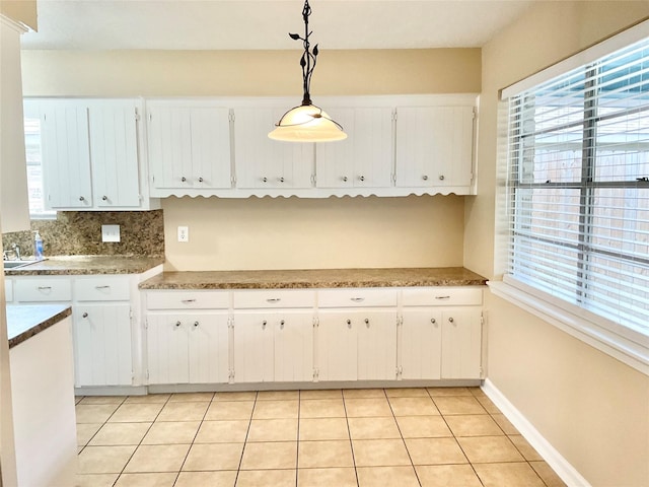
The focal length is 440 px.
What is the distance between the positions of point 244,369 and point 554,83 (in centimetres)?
264

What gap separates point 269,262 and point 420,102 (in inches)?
66.8

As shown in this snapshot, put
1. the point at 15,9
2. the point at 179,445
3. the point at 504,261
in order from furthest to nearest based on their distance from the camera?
the point at 504,261, the point at 179,445, the point at 15,9

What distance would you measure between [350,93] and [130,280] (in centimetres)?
210

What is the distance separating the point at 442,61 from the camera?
11.0 feet

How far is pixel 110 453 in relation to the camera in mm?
2492

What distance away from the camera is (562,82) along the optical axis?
2336 millimetres

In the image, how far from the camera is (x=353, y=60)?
3.34 metres

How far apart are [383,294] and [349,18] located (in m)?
1.82

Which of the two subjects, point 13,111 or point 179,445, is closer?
point 13,111

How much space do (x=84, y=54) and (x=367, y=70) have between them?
2124mm

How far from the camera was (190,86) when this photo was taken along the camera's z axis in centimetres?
334

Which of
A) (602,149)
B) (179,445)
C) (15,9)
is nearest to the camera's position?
(15,9)

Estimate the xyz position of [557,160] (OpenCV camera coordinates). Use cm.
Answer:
(126, -45, 240)

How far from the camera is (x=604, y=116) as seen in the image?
1.99m

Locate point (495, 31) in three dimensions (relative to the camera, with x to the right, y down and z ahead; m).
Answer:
(1.15, -1.42, 2.98)

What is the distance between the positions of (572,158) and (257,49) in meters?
2.28

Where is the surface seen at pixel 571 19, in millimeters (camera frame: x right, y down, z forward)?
(1210, -1096, 2170)

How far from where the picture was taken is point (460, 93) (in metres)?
3.28

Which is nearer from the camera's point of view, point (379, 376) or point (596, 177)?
point (596, 177)

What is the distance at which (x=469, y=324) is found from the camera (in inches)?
126

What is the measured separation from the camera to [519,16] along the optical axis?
2670 millimetres
